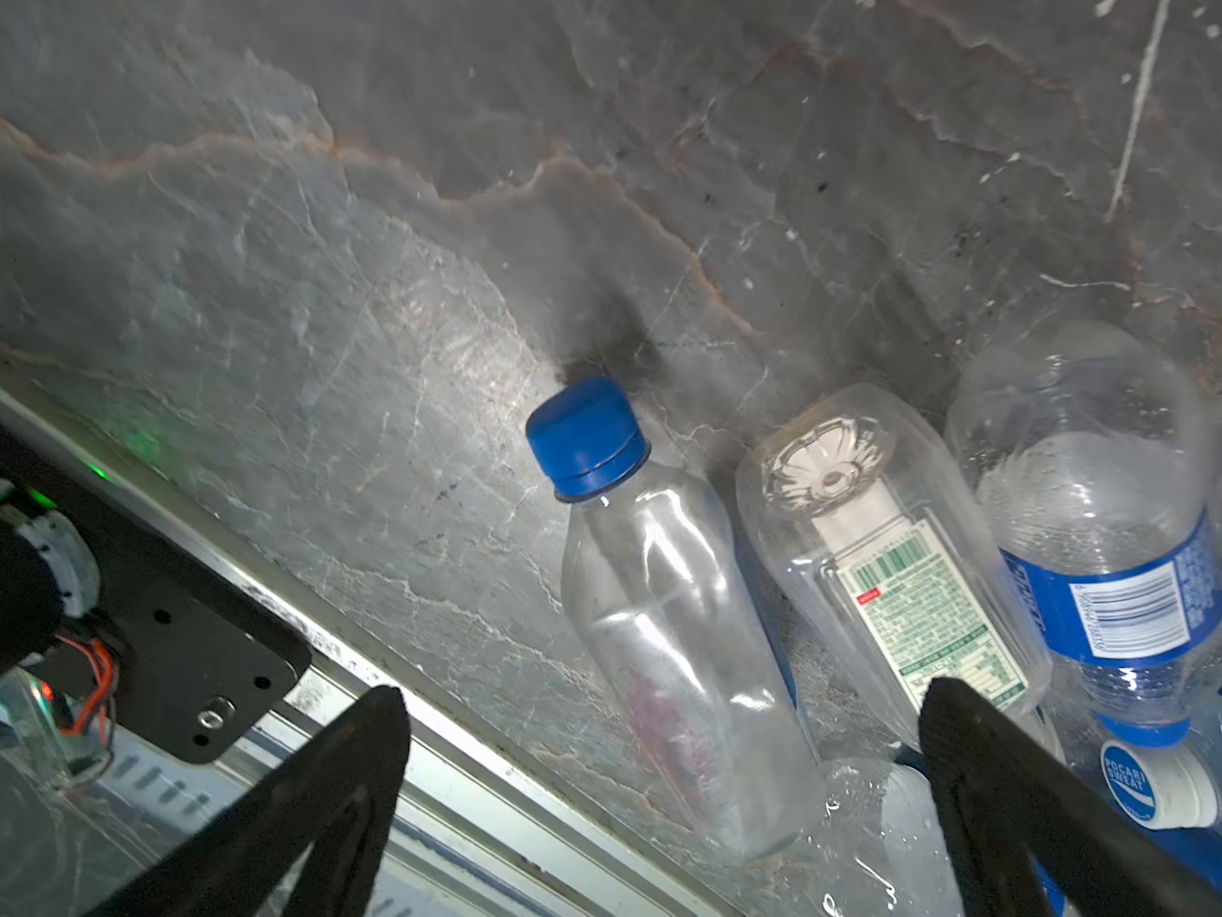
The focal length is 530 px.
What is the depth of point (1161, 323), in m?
0.183
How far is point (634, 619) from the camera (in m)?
0.147
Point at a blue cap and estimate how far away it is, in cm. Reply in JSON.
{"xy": [590, 445], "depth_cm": 14.3}
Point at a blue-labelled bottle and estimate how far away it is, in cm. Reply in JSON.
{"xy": [659, 609], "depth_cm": 14.8}
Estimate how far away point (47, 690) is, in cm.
19.4
